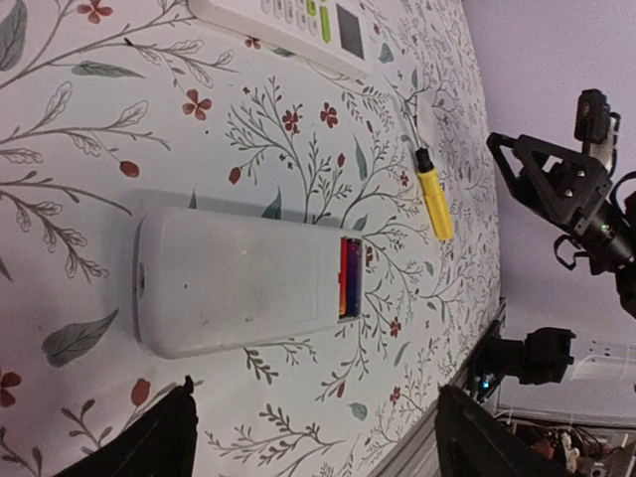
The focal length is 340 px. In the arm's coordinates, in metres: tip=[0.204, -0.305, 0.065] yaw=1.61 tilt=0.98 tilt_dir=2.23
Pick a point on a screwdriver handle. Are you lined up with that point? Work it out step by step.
Screwdriver handle: at (433, 193)
Going straight down, the gripper lands at: (206, 361)
Gap right in the picture ≈ 0.223 m
Gap up in the picture ≈ 0.101 m
Picture right, in the arm's axes = (cos(yaw), sin(yaw)) = (cos(1.61), sin(1.61)) = (-0.039, 0.999)
Picture up, in the arm's axes = (-sin(yaw), cos(yaw)) = (-0.999, -0.039)
Move = gap right × picture right + gap up × picture up = 0.223 × (-0.039, 0.999) + 0.101 × (-0.999, -0.039) = (-0.110, 0.219) m
New position = tip + move = (0.204, -0.305) + (-0.110, 0.219) = (0.094, -0.086) m
Length of the move = √((-0.110)² + 0.219²) = 0.245 m
Lined up (within 0.02 m)? 0.245 ≥ 0.02, so no
